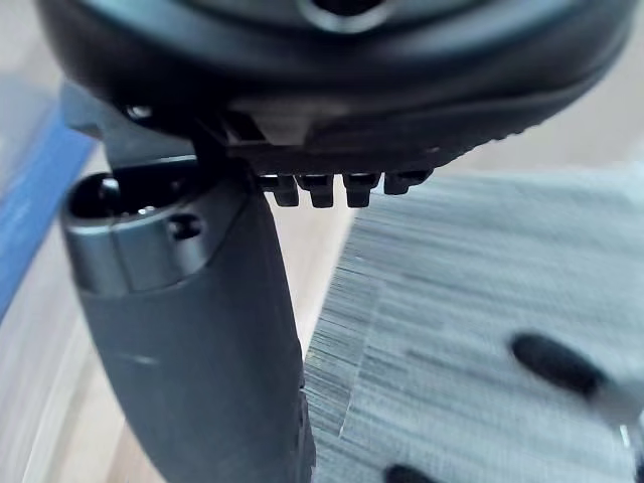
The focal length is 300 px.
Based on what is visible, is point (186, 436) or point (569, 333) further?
point (569, 333)

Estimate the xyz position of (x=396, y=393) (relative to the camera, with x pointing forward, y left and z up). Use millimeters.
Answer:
(569, -128, -277)

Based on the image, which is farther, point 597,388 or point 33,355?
point 597,388

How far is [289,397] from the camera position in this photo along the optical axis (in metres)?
0.088

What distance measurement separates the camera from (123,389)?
0.065 meters

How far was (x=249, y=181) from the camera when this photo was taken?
65 millimetres

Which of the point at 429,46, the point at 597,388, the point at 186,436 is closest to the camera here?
the point at 429,46

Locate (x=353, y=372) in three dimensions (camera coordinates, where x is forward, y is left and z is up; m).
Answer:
(0.607, -0.051, -0.254)

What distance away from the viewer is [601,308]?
0.486m

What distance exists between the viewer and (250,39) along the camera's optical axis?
0.043 metres

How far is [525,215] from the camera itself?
0.558 metres

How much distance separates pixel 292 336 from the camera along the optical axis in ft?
0.282

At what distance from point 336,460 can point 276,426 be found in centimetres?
61.7

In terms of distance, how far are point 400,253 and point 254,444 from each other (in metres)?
0.574

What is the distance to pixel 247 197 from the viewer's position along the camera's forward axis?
0.064 metres

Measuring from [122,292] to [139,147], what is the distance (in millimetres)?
26

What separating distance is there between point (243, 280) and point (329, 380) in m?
0.619

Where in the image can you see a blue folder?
(35, 197)
